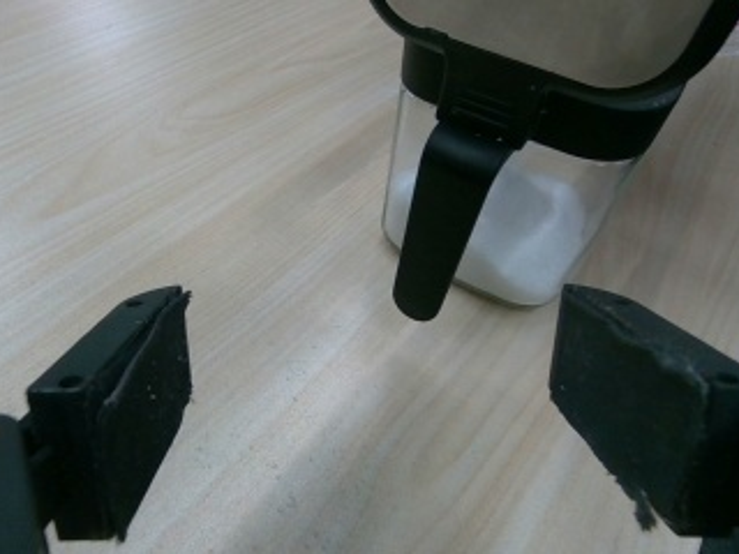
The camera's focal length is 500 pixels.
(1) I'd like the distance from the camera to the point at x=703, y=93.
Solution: roughly 12.3 inches
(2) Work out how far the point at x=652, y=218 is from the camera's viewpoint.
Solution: roughly 9.0 inches
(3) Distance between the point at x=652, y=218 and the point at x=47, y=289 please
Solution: roughly 9.8 inches
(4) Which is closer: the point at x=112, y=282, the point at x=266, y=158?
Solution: the point at x=112, y=282
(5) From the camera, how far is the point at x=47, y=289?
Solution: roughly 6.7 inches
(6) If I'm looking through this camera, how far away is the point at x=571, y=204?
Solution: roughly 5.8 inches
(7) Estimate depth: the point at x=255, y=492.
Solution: roughly 5.3 inches
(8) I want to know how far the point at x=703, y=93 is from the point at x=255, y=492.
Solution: roughly 13.3 inches
